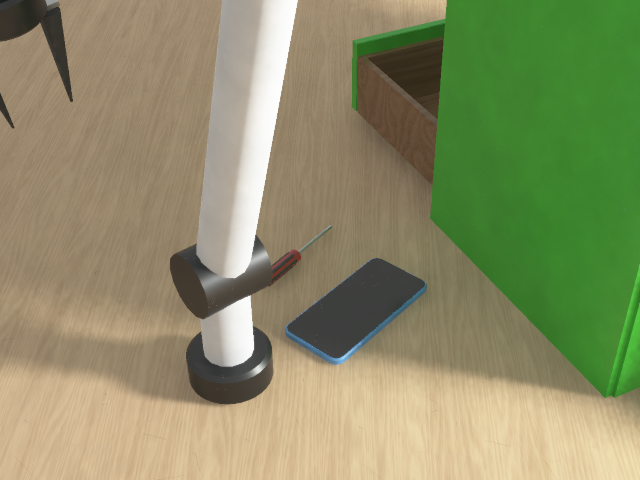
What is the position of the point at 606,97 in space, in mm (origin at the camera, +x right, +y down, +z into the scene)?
(221, -110, 725)

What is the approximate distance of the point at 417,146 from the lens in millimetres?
1086

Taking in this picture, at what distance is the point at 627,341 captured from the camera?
0.800m

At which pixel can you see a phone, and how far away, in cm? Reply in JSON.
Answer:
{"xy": [355, 310], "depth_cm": 92.4}

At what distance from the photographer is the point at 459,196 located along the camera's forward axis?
3.213 feet

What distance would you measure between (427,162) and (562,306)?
27.9 cm

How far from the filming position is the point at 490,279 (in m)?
0.969

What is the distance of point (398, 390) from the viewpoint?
851 millimetres

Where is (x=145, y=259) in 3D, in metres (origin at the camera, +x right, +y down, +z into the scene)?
(-0.187, 0.021, 1.003)

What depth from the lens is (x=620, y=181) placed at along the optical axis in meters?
0.738

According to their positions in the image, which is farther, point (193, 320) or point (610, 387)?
point (193, 320)

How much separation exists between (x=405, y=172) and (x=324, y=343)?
1.032ft

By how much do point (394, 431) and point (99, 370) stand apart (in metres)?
0.281

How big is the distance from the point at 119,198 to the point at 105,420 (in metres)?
0.339

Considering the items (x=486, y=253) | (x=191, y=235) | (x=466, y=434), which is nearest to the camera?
(x=466, y=434)

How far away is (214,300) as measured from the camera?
2.489ft

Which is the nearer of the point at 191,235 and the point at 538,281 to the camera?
the point at 538,281

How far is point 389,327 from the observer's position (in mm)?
916
